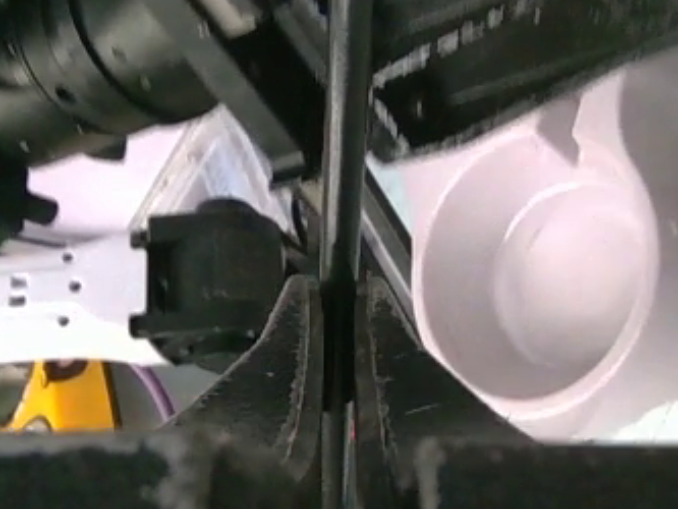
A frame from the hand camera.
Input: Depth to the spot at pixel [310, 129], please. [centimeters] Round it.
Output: 18 centimeters
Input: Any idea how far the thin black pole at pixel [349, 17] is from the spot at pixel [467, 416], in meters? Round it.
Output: 0.05 meters
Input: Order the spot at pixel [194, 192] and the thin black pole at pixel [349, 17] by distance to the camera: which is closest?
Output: The thin black pole at pixel [349, 17]
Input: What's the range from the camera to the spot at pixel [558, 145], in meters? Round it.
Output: 0.37 meters
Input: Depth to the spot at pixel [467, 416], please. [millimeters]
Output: 84 millimeters
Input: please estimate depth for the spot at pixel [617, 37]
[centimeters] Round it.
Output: 16 centimeters
